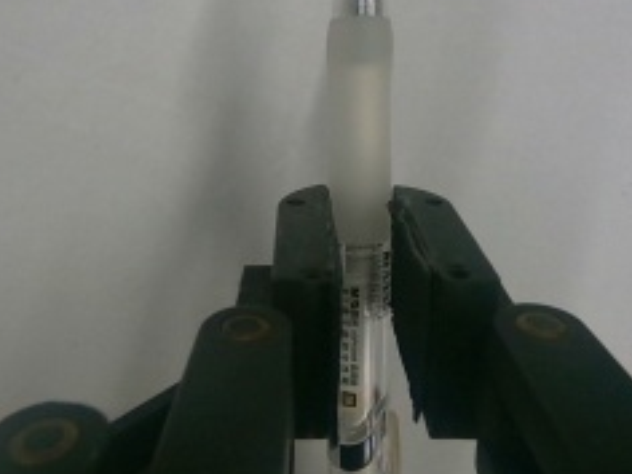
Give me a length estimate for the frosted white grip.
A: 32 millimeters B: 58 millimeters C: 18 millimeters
A: 32 millimeters

